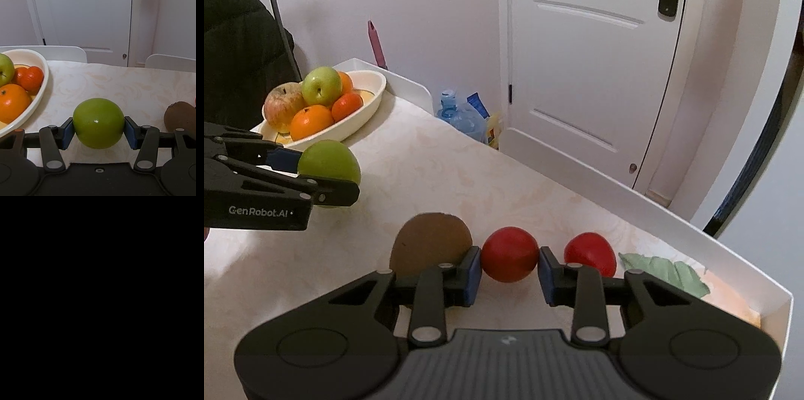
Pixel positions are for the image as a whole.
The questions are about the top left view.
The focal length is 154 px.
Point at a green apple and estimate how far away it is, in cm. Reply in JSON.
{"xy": [98, 122], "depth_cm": 12.5}
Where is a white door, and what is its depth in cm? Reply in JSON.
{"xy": [85, 0], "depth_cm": 99.9}
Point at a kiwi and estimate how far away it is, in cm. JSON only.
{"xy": [184, 120], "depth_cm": 15.9}
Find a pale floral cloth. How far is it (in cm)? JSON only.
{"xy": [122, 85], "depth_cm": 24.4}
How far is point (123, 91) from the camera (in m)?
0.23
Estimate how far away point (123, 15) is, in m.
1.03
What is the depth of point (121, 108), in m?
0.21
